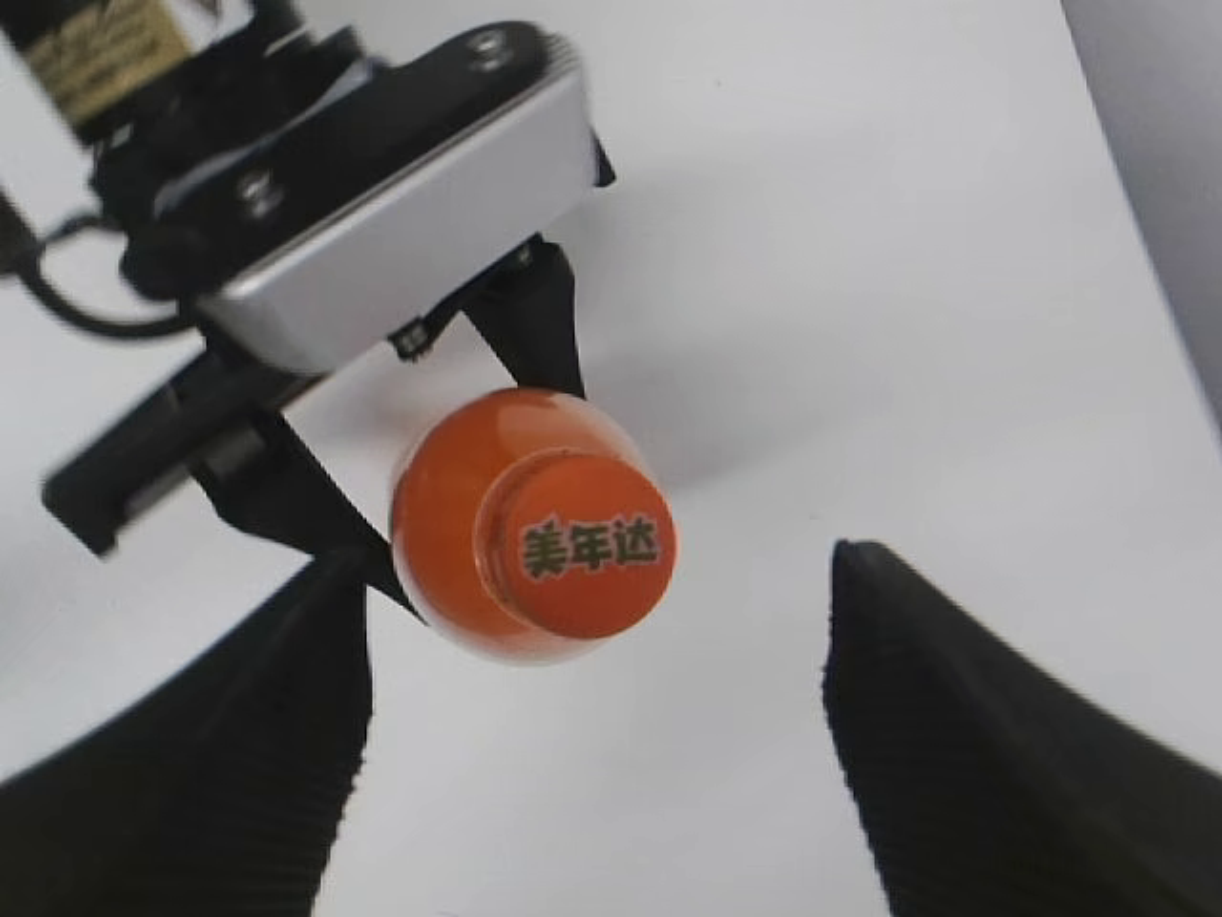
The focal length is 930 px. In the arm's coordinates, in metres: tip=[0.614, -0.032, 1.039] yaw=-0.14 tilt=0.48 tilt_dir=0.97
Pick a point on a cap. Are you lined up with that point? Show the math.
Cap: pixel (575, 545)
Going straight down, the gripper lands at: (565, 586)
Gap right in the image ≈ 0.002 m
Gap up in the image ≈ 0.006 m
Image right, in the arm's axes = (cos(yaw), sin(yaw)) = (cos(-0.14), sin(-0.14)) = (0.990, -0.140)
Image up, in the arm's axes = (-sin(yaw), cos(yaw)) = (0.140, 0.990)
Move = gap right * image right + gap up * image up = 0.002 * (0.990, -0.140) + 0.006 * (0.140, 0.990) = (0.003, 0.006) m
Target = tip + move = (0.614, -0.032) + (0.003, 0.006) = (0.617, -0.026) m
Length of the move = sqrt(0.003^2 + 0.006^2) = 0.007 m
Lined up (within 0.02 m)? 0.007 < 0.02, so yes
